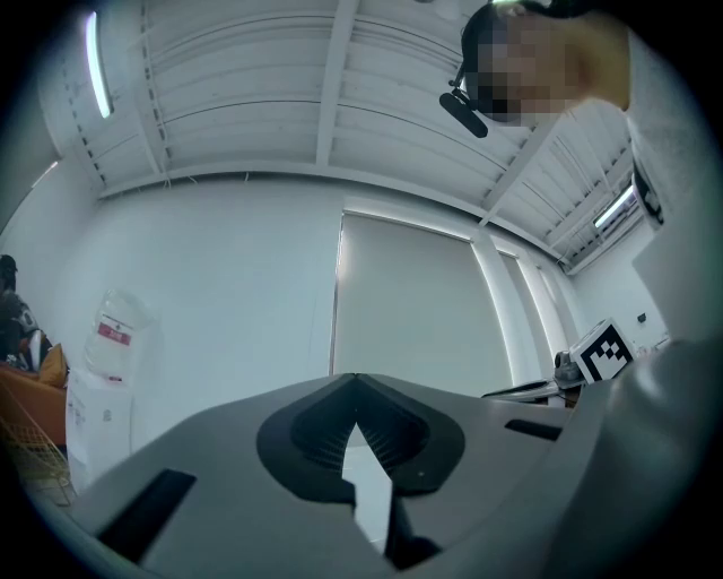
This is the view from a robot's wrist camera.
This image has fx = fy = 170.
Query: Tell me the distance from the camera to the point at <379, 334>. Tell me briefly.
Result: About 104.9 cm from the camera.
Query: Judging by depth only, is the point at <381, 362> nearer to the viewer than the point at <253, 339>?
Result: no
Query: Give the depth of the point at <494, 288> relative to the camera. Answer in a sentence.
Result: It's roughly 151.8 cm from the lens.
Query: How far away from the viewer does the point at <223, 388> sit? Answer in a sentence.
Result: I'd estimate 57.9 cm.
